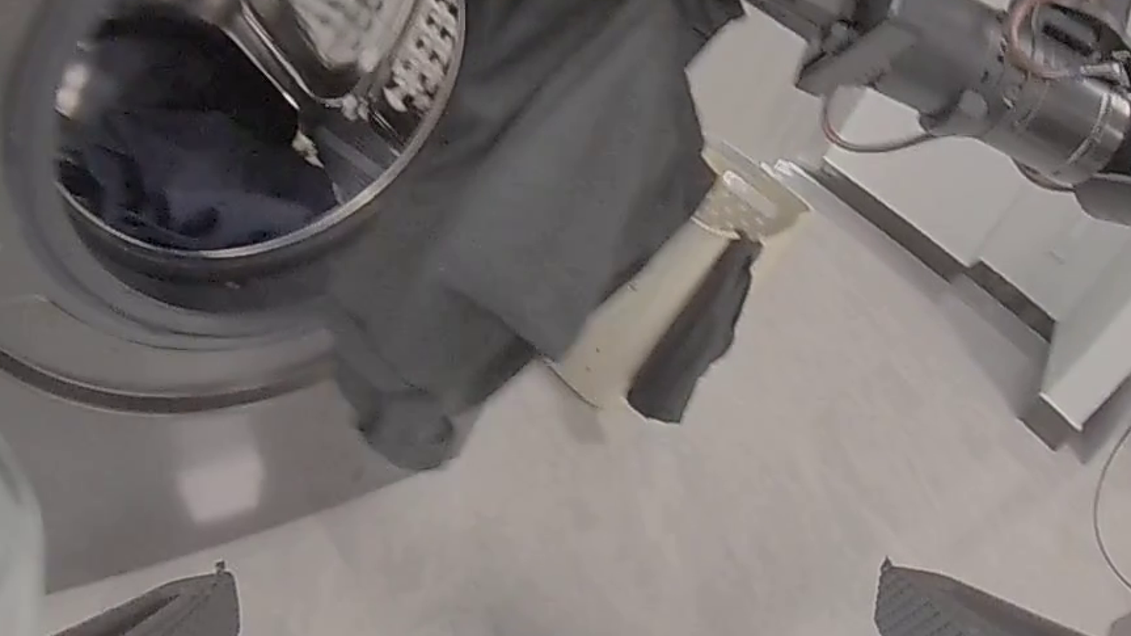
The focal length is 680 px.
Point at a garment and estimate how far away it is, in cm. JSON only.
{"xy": [696, 341], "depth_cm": 87.1}
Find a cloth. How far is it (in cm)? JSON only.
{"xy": [557, 173], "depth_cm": 27.9}
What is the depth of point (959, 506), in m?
1.18
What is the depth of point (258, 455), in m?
0.54
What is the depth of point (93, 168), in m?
0.54
